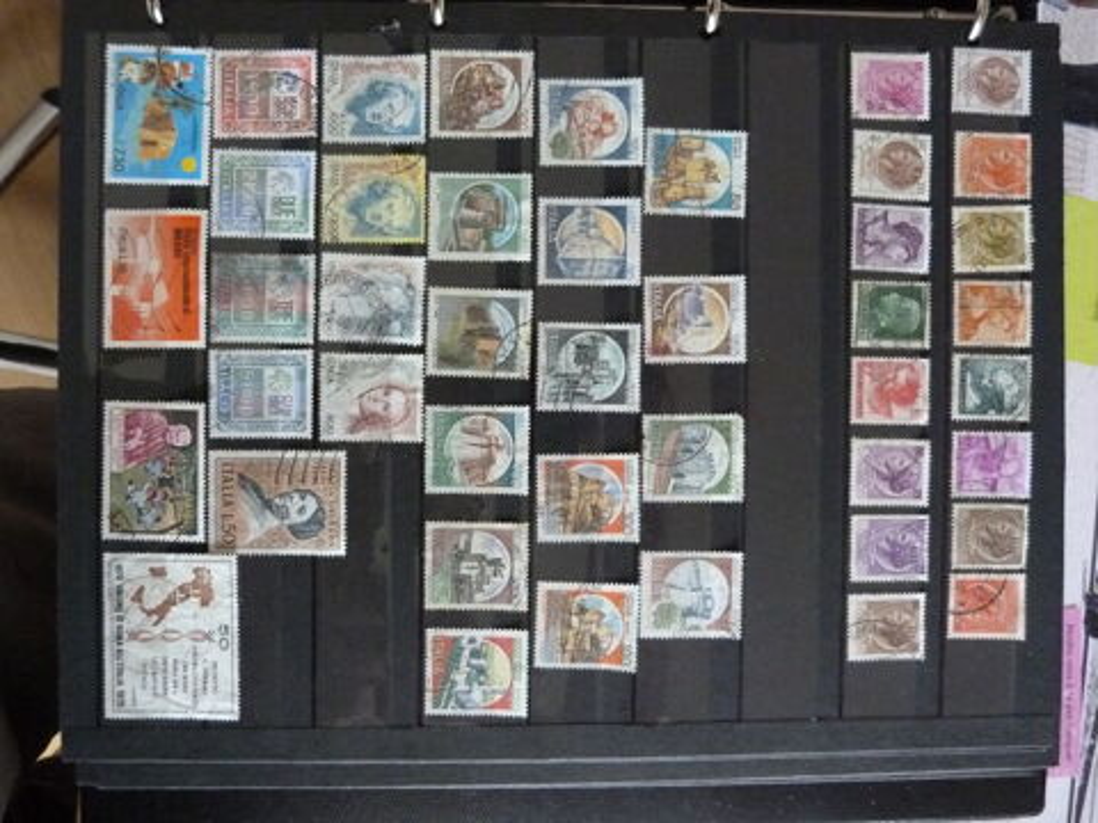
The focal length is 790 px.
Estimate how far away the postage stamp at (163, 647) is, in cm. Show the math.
Opposite edges: (171, 554), (171, 721)
Real span ≈ 4.8 cm
Span in the image = 721 − 554 = 167 px
Depth = focal length × real span ÷ span in the image = 790 × 4.8 ÷ 167 = 22.7 cm
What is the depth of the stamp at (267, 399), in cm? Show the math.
Opposite edges: (208, 394), (313, 394)
Real span ≈ 3.1 cm
Span in the image = 313 − 208 = 105 px
Depth = focal length × real span ÷ span in the image = 790 × 3.1 ÷ 105 = 23.3 cm
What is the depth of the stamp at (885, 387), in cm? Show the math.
Opposite edges: (850, 391), (929, 391)
Real span ≈ 2.3 cm
Span in the image = 929 − 850 = 79 px
Depth = focal length × real span ÷ span in the image = 790 × 2.3 ÷ 79 = 23.0 cm
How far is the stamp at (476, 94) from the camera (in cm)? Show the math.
Opposite edges: (429, 94), (534, 94)
Real span ≈ 3.1 cm
Span in the image = 534 − 429 = 105 px
Depth = focal length × real span ÷ span in the image = 790 × 3.1 ÷ 105 = 23.3 cm
